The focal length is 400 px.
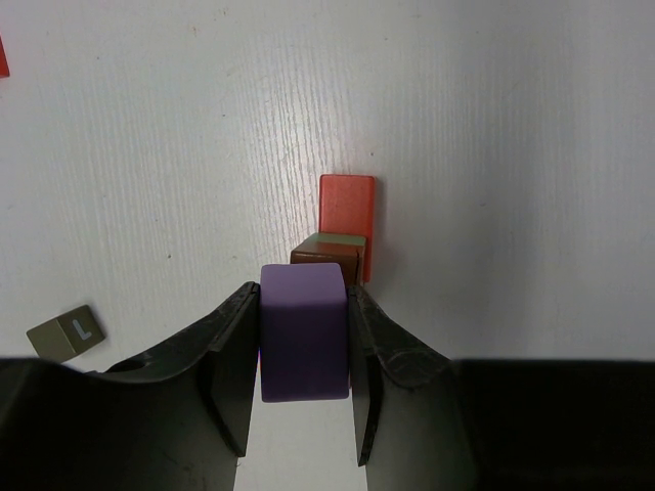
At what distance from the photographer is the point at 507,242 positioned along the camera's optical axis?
0.779 feet

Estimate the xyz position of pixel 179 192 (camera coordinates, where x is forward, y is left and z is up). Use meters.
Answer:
(0.263, 0.092, 0.037)

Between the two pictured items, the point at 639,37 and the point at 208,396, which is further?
the point at 639,37

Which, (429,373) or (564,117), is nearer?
(429,373)

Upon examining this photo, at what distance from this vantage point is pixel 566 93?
0.219 metres

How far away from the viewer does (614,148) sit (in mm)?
220

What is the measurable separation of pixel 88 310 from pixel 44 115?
137 mm

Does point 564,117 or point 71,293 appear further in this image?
point 71,293

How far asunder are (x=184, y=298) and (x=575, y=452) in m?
0.271

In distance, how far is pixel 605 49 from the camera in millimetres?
212

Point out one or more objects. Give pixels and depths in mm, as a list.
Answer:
- tower (330, 256): 164 mm
- lilac block (301, 317): 132 mm

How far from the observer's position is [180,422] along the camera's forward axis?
63 mm

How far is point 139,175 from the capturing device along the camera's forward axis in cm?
26.5

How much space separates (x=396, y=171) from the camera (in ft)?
0.787

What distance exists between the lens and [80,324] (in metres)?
0.276

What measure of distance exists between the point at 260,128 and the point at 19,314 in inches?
9.09

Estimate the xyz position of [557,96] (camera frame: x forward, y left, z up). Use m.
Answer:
(0.220, -0.131, 0.084)

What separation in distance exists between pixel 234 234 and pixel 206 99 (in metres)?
0.086
